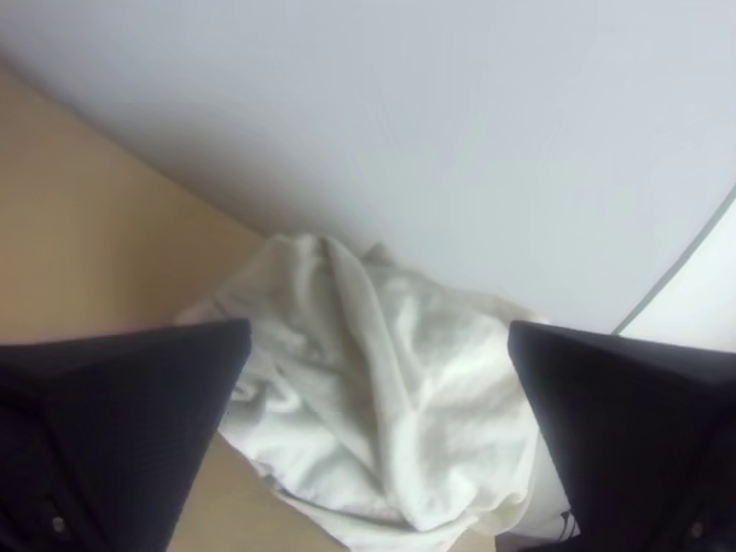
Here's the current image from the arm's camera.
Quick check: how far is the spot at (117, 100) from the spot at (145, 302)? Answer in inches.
17.0 in
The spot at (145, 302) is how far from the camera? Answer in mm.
343 mm
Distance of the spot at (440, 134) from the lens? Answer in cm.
54.6 cm
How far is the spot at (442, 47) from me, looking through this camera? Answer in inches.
18.9 in
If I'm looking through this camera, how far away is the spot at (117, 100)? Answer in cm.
55.6 cm
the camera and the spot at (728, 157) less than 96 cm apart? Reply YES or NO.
YES
